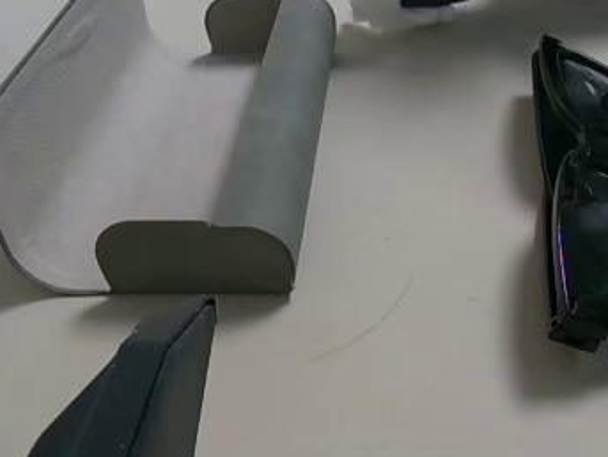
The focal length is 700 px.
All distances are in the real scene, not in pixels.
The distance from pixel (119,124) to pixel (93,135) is 1.8 cm.
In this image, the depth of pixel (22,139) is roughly 21.8 cm.
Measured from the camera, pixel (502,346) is 19.1 cm away.
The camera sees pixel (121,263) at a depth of 21.1 cm.
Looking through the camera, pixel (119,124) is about 28.5 cm away.
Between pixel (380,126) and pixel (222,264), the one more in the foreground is pixel (222,264).
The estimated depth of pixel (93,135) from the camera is 26.8 cm.
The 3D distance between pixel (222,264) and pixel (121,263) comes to 3.1 cm.
